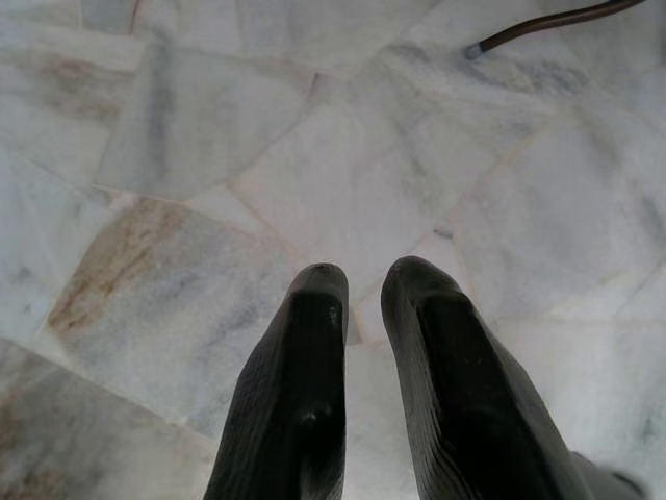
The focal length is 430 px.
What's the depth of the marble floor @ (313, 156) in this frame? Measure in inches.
31 inches.
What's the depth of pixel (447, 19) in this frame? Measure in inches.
34 inches.
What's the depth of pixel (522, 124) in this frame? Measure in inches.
32 inches.
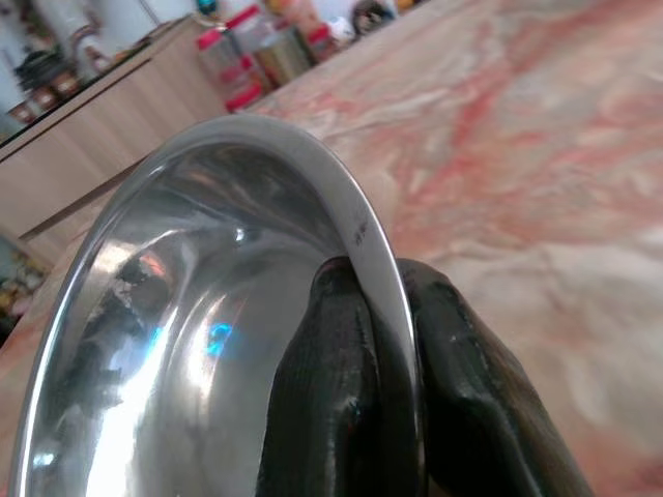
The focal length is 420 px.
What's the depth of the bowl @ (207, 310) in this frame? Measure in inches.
6 inches.
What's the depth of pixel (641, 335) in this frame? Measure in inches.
6 inches.
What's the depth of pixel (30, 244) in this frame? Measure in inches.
39 inches.
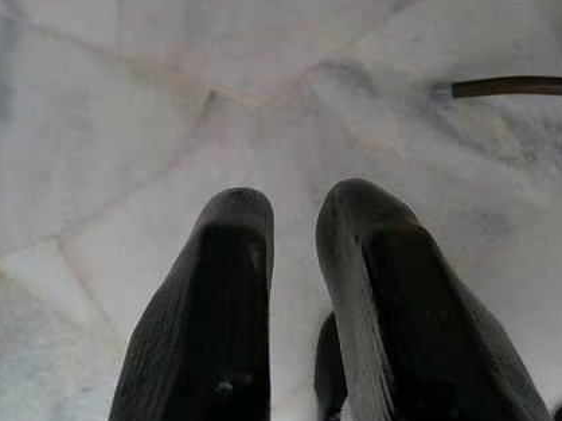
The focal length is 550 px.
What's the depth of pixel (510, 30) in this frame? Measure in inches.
31 inches.
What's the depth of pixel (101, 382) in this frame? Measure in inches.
26 inches.
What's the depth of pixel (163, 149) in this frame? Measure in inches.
28 inches.
